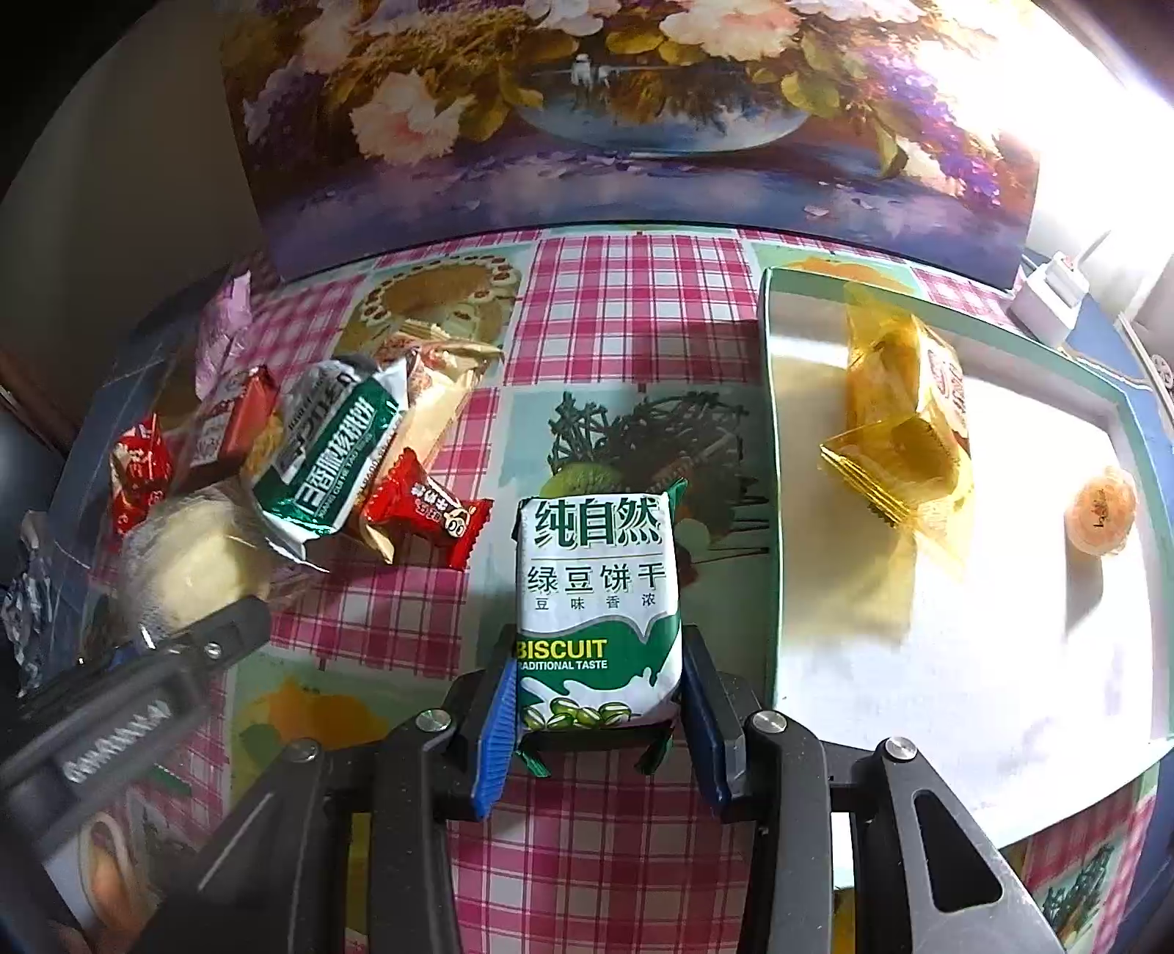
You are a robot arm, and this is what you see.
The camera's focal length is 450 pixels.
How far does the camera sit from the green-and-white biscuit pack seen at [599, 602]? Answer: It's roughly 10.6 cm from the lens.
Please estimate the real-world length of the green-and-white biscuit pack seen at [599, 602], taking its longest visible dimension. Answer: Looks like 5.8 cm.
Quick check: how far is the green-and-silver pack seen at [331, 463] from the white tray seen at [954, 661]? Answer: It comes to 22.9 cm.
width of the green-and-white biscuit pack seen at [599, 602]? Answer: About 3.9 cm, judging by the image.
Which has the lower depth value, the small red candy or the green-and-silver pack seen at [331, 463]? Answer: The nearer one is the green-and-silver pack.
